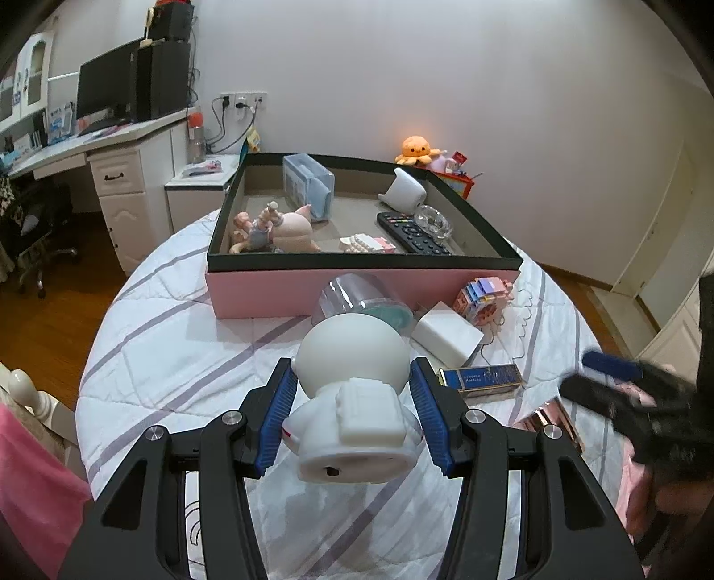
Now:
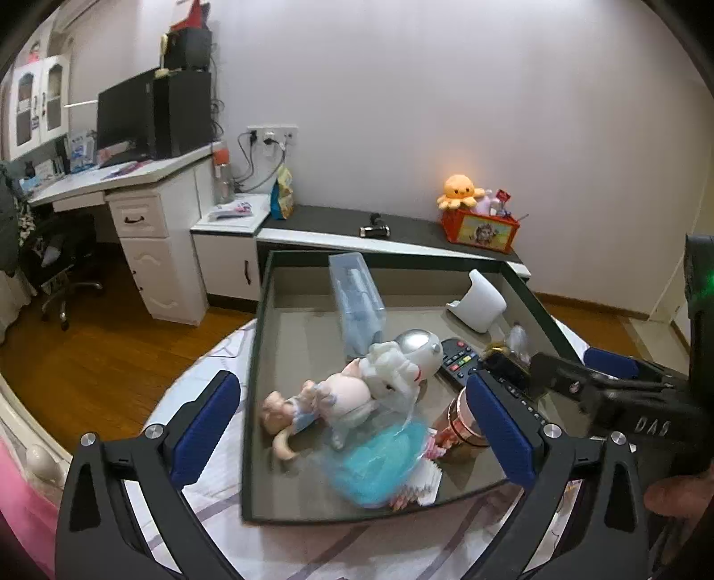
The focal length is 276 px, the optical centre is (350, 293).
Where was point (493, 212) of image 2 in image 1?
[449, 171]
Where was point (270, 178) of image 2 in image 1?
[239, 139]
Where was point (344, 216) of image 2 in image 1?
hidden
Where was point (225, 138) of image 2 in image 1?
[199, 104]
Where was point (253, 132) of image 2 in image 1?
[226, 97]
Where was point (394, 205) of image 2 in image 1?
hidden
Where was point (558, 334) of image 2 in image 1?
[471, 211]
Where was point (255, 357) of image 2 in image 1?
[229, 197]
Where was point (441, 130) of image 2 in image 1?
[401, 96]
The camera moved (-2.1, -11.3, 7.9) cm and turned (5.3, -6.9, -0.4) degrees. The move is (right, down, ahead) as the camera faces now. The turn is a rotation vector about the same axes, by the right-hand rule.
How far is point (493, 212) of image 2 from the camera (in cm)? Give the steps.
Match in image 1: (449, 171)
Lens distortion: too large to triangulate
Estimated depth ~ 112.2 cm
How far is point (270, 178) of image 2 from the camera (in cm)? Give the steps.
Match in image 1: (239, 139)
Lens distortion: too large to triangulate
Estimated depth ~ 119.4 cm
